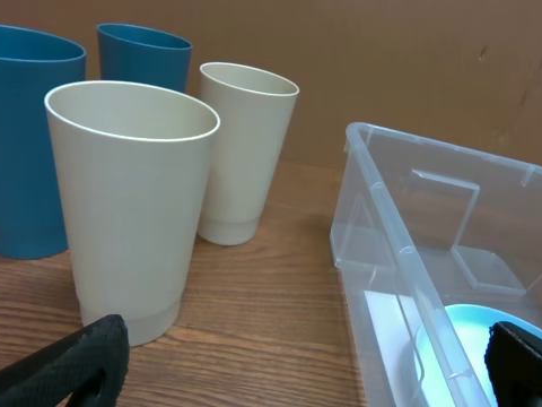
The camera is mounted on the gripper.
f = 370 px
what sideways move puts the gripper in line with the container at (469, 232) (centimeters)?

20.7 cm to the right

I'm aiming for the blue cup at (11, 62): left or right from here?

left

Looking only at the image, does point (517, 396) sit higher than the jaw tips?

no

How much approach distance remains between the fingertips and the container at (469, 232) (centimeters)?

34.5 cm

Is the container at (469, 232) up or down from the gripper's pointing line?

down

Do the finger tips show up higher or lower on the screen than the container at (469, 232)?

lower

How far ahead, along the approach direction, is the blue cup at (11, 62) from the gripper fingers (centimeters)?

16.6 cm

